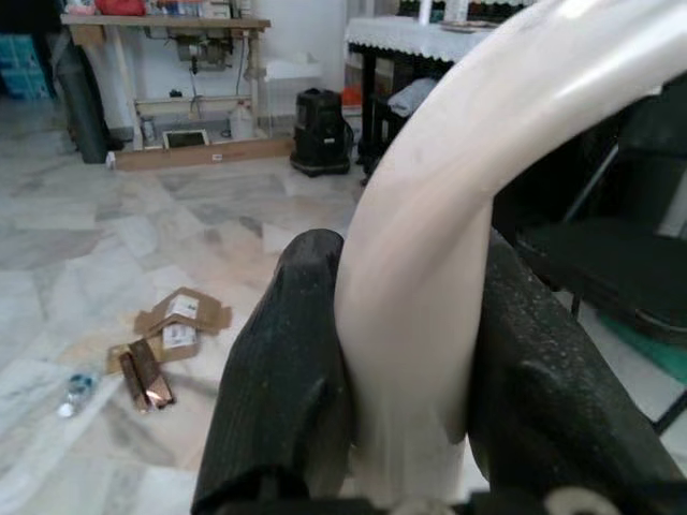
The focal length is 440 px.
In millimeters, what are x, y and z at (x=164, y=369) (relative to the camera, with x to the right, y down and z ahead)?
(-471, 308, 1135)

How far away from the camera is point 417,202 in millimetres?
87

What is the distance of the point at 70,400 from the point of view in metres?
1.024

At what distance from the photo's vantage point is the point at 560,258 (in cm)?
89.2

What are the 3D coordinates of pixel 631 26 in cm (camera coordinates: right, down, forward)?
(4.2, -3.3, 6.5)

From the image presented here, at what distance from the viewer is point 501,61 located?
0.259 feet

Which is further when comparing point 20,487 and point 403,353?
point 20,487

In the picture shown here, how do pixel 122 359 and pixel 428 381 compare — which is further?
pixel 122 359

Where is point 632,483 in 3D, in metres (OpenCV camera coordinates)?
(0.049, 0.040, 0.075)

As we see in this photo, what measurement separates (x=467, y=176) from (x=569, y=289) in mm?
914

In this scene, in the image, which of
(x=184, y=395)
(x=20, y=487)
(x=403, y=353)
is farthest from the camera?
(x=184, y=395)

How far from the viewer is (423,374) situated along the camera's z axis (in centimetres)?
6.5

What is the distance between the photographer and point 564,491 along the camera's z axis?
8.3cm

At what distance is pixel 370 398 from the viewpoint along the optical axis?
67 millimetres

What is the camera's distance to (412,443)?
7.1cm

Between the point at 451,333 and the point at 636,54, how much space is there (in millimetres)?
51

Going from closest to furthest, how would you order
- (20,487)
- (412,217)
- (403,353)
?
(403,353) → (412,217) → (20,487)

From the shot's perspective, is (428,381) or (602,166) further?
(602,166)

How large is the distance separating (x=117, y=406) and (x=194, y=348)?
0.225 metres

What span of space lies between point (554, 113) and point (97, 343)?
1372mm

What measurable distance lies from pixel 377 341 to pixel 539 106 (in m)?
0.049

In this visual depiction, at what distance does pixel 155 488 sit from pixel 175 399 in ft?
0.717

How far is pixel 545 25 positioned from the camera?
0.238ft
